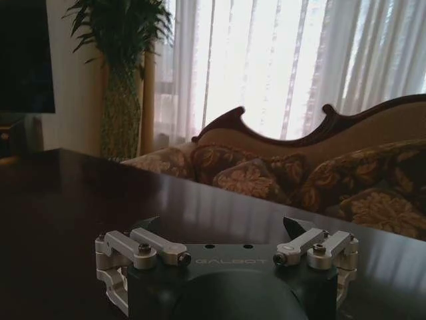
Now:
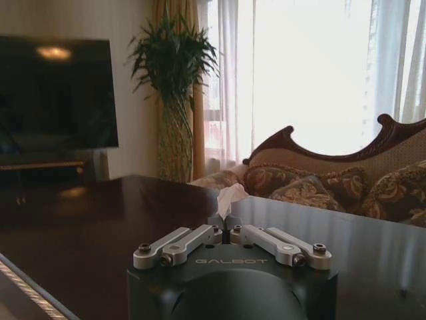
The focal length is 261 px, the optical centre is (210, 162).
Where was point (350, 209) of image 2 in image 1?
[289, 193]
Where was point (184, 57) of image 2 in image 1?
[134, 19]
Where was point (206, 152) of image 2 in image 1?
[155, 126]
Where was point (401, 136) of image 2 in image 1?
[341, 126]
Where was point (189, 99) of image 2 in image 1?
[139, 68]
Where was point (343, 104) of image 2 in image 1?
[293, 90]
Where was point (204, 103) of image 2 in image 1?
[156, 73]
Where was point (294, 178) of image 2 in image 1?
[241, 160]
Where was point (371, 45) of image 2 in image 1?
[323, 35]
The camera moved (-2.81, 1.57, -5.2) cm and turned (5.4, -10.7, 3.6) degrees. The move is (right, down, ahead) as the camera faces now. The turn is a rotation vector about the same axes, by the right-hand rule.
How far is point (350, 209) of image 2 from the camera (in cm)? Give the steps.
In image 1: (289, 193)
Lens distortion: small
With the camera's turn undone = (289, 193) rotated by (-5.4, 10.7, -3.6) degrees = (351, 215)
Parallax in y = 215 - 209 = 6 px, too small to triangulate
Estimated depth ~ 138.9 cm
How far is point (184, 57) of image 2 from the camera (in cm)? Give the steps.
In image 1: (134, 19)
Lens distortion: small
With the camera's turn undone = (134, 19) rotated by (-5.4, 10.7, -3.6) degrees = (180, 57)
Parallax in x = 180 - 184 = -4 px, too small to triangulate
Estimated depth ~ 199.1 cm
